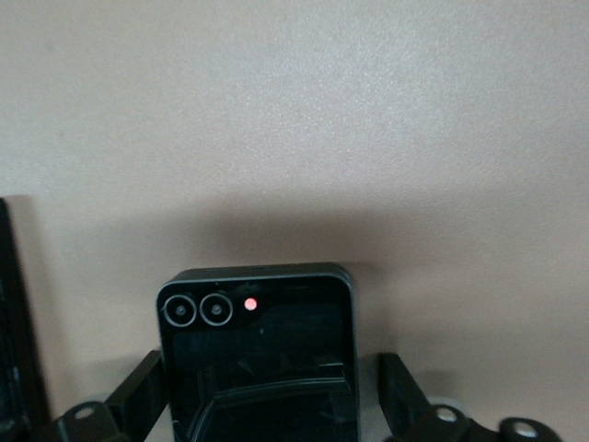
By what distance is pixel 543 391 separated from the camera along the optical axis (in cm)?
13.5

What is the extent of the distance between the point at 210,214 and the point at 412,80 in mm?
86

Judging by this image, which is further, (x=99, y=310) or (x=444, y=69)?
(x=99, y=310)

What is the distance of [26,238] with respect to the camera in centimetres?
14.0

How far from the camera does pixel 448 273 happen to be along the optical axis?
0.430ft

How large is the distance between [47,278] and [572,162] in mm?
202

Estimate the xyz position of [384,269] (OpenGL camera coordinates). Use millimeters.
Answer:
(32, -16, -133)

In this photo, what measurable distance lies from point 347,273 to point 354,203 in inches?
1.02

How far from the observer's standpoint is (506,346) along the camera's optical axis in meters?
0.134

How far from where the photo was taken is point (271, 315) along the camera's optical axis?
0.124 meters

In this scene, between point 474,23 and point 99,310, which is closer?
point 474,23

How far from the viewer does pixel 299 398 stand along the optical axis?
0.421 ft

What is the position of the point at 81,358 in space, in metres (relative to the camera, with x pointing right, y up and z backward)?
(-0.089, -0.055, -0.146)

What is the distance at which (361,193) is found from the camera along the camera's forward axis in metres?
0.129

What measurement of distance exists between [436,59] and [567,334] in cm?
11.1

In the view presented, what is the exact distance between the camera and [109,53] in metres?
0.127
